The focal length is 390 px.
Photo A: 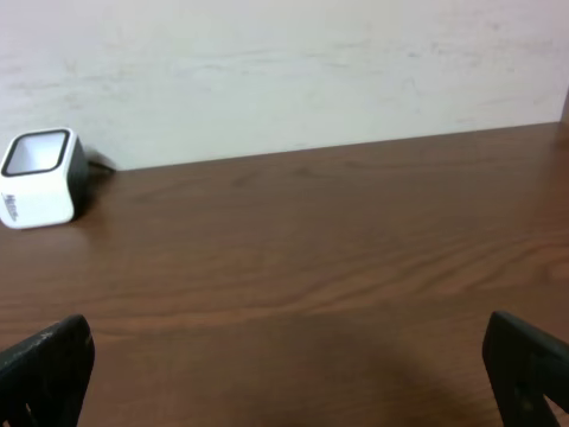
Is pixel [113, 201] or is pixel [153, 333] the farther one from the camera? Pixel [113, 201].
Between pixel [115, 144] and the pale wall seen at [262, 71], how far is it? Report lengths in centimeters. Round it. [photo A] 24 cm.
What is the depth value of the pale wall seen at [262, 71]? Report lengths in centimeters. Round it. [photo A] 54 cm.
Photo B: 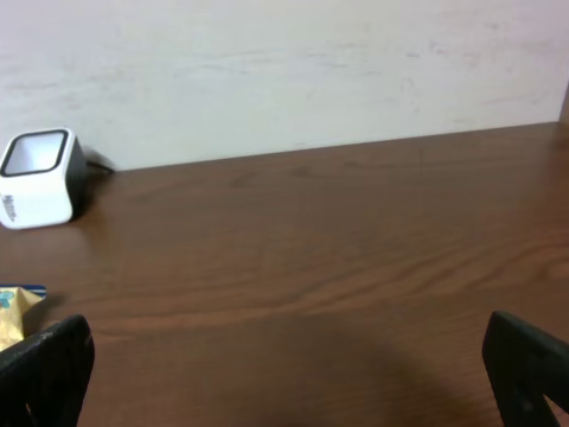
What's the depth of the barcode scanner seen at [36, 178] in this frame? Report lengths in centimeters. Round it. 44 cm.
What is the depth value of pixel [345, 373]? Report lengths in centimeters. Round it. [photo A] 27 cm.
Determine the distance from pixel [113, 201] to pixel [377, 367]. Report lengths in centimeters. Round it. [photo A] 40 cm.
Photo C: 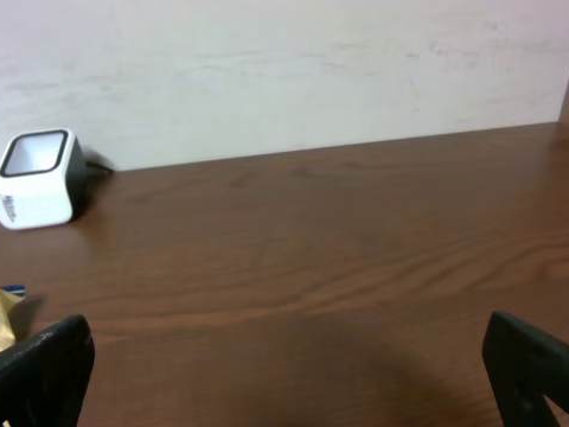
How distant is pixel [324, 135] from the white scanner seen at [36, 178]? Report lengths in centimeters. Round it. 39 cm.
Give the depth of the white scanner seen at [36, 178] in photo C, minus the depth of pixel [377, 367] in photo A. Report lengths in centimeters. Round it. 17 cm.
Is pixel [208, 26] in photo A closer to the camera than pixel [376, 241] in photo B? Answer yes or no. No.
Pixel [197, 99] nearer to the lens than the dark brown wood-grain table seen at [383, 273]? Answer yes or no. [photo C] No.
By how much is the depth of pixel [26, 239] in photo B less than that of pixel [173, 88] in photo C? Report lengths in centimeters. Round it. 9 cm.
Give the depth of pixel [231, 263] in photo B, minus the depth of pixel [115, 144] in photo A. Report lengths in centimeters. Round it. -19 cm.
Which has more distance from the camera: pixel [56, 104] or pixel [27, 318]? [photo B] Pixel [56, 104].
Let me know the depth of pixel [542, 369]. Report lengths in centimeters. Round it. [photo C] 8 cm.
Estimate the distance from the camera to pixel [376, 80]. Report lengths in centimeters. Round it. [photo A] 56 cm.
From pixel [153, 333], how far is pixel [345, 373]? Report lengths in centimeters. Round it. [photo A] 16 cm.
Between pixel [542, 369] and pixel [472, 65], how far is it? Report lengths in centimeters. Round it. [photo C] 59 cm.
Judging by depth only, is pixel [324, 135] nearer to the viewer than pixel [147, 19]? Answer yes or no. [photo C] No.
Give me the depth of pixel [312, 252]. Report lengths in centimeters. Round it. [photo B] 39 cm.
